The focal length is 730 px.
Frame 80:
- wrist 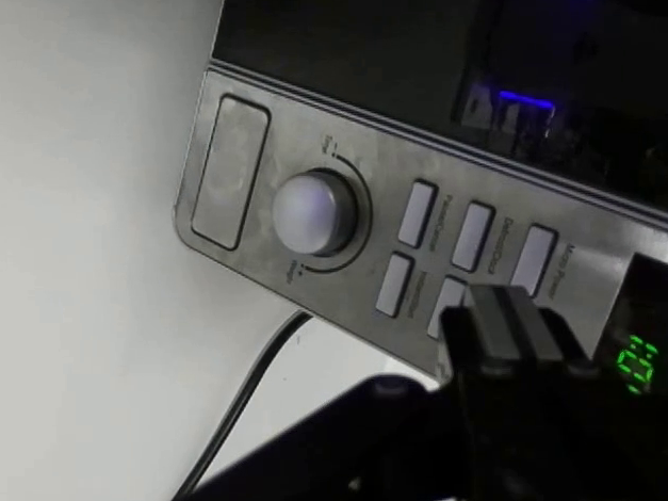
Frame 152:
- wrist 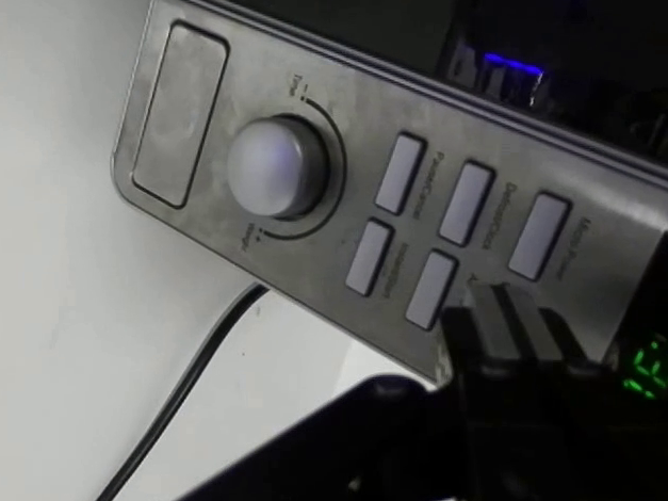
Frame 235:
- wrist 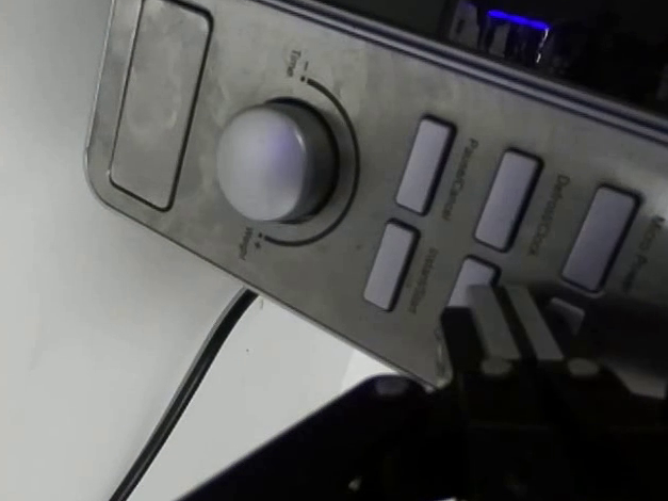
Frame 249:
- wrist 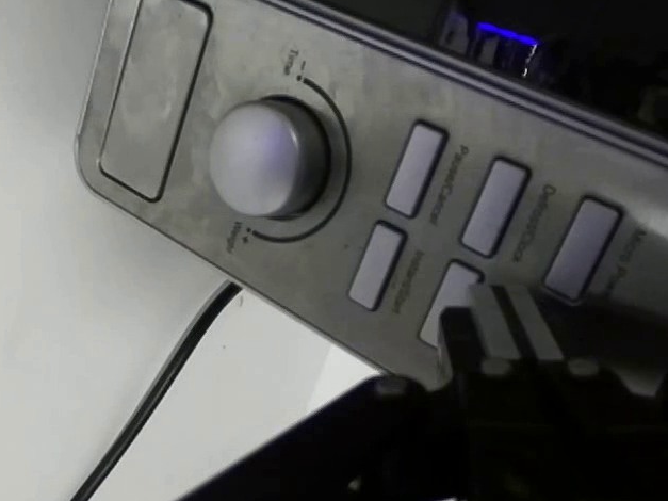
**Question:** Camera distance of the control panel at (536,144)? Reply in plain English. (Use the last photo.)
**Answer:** The distance between the lens and the control panel at (536,144) is 16.3 cm.

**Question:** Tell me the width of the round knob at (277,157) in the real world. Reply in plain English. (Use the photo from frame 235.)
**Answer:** A gripper closing on the round knob at (277,157) needs an opening of about 3.2 cm.

